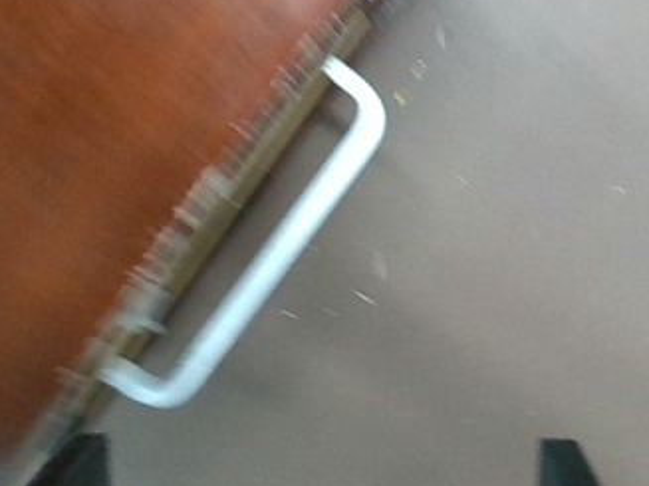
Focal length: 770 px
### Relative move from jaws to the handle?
That's 0.023 meters left, 0.024 meters up and 0.180 meters forward.

